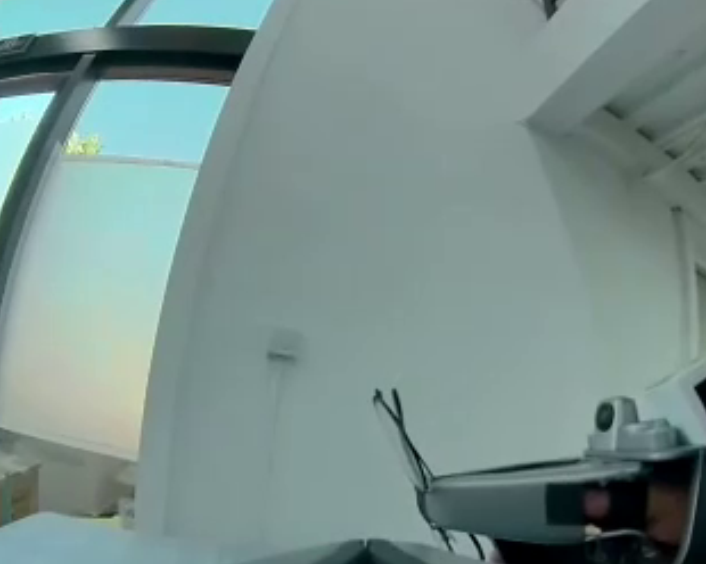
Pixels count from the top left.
Please report the distance between the lens and point (625, 189). Measure in cm.
151.7 cm.

Less than 43 cm from the camera: is that where point (283, 294) is? (yes/no)
No

Who is nearer to the camera, point (413, 249) or point (445, 512)?
Point (445, 512).

How far is point (413, 249) from point (445, 512) (cm)?
They're about 107.1 cm apart.

